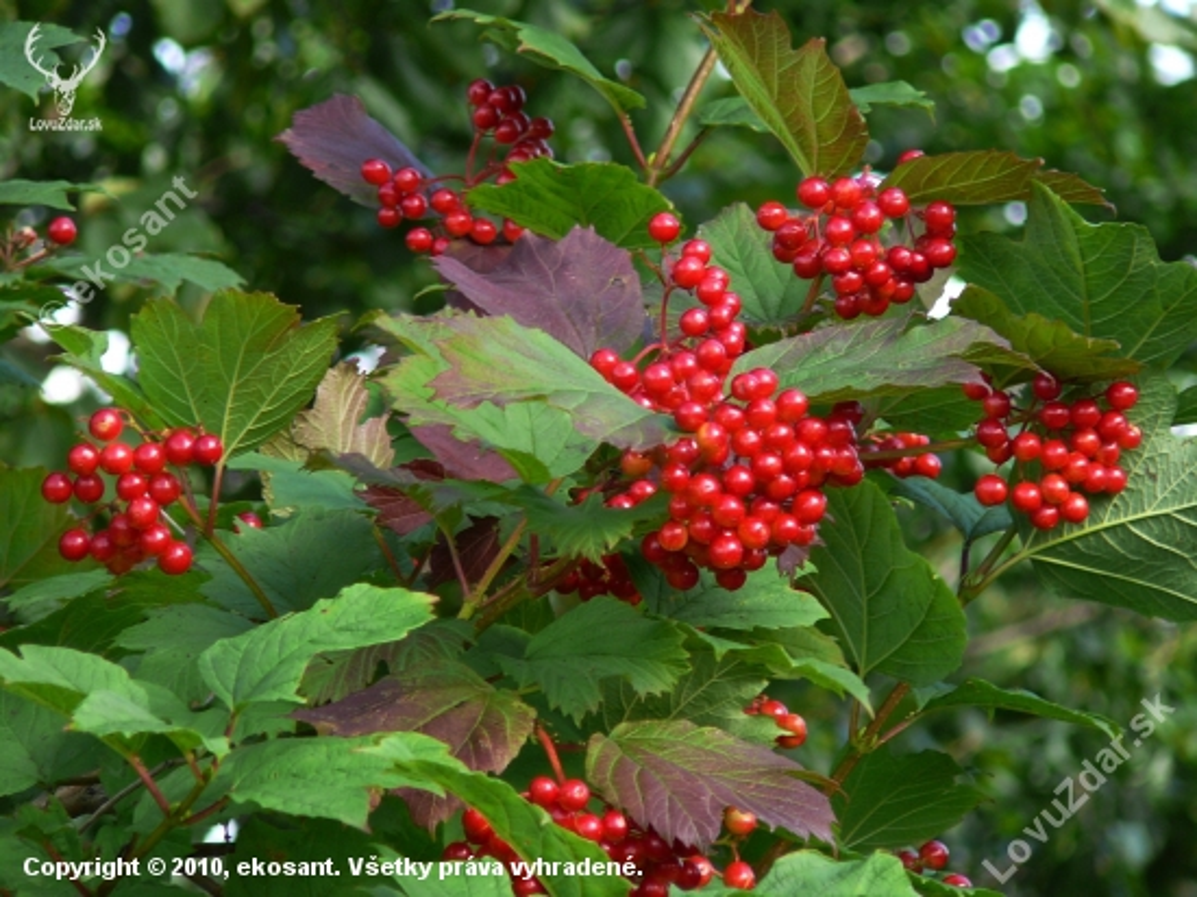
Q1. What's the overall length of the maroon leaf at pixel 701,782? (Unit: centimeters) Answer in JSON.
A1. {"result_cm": 6.9}

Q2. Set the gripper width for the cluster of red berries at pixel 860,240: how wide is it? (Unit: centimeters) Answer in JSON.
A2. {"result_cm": 5.9}

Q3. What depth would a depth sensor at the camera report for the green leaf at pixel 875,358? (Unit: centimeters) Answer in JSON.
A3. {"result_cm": 61.9}

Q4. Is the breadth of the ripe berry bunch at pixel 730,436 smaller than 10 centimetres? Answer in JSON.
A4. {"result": true}

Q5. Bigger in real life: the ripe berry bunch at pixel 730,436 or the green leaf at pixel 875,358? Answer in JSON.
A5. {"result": "ripe berry bunch"}

